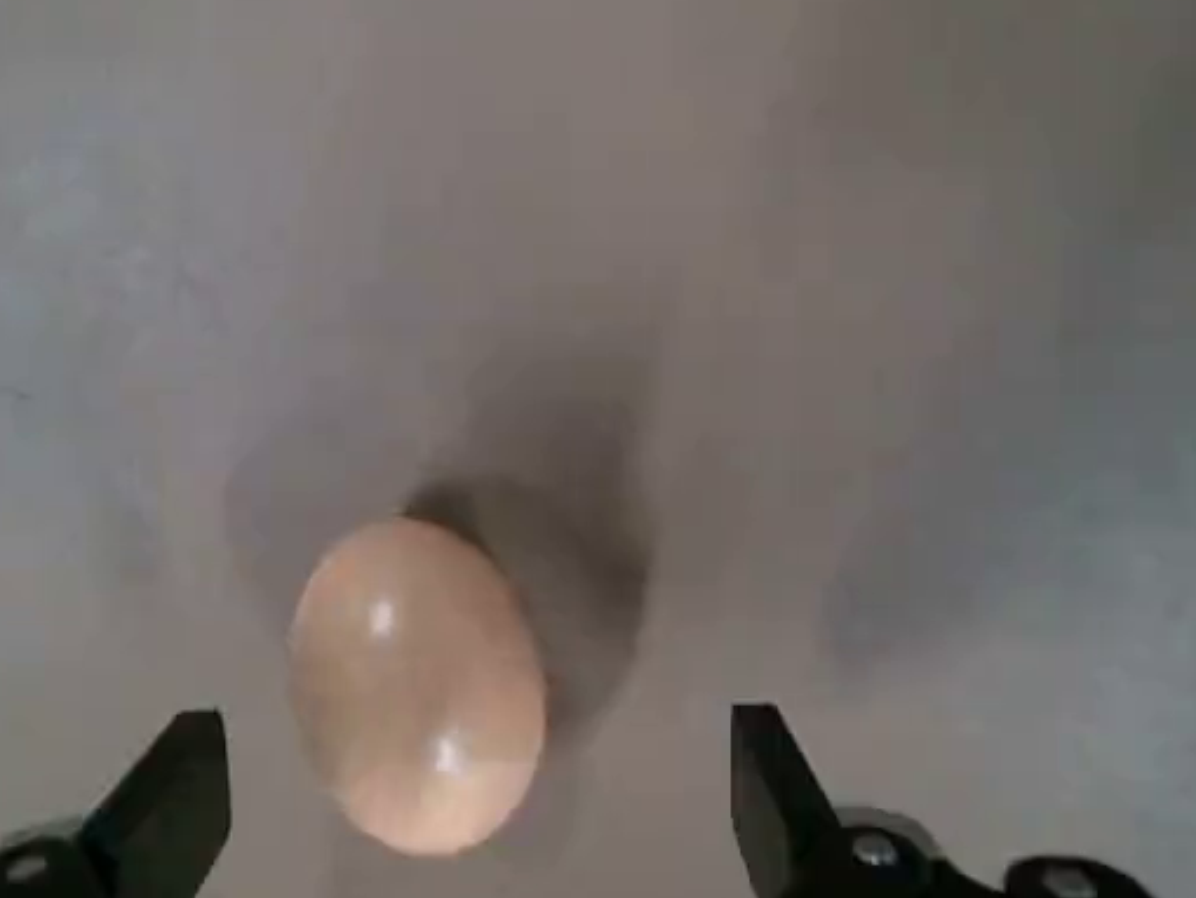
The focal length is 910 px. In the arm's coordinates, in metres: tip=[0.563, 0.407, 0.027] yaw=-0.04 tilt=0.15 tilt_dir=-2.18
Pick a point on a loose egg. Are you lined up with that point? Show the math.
Loose egg: at (417, 682)
Going straight down, the gripper lands at: (486, 717)
Gap right in the image ≈ -0.009 m
Gap up in the image ≈ 0.012 m
Image right, in the arm's axes = (cos(yaw), sin(yaw)) = (cos(-0.04), sin(-0.04)) = (0.999, -0.040)
Image up, in the arm's axes = (-sin(yaw), cos(yaw)) = (0.040, 0.999)
Move = gap right × image right + gap up × image up = -0.009 × (0.999, -0.040) + 0.012 × (0.040, 0.999) = (-0.009, 0.012) m
Target = tip + move = (0.563, 0.407) + (-0.009, 0.012) = (0.554, 0.419) m
Length of the move = √((-0.009)² + 0.012²) = 0.015 m
Lined up (within 0.02 m)? 0.015 < 0.02, so yes
